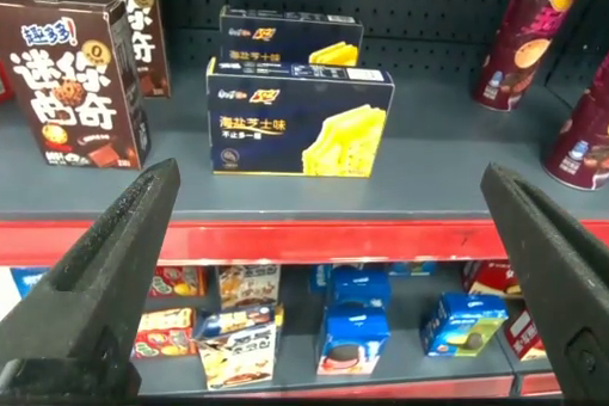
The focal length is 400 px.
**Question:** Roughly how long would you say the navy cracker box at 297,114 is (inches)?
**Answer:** 6.3

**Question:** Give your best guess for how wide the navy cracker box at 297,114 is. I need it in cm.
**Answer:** 10.6

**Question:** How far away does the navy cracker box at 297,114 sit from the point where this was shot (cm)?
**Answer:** 35.2

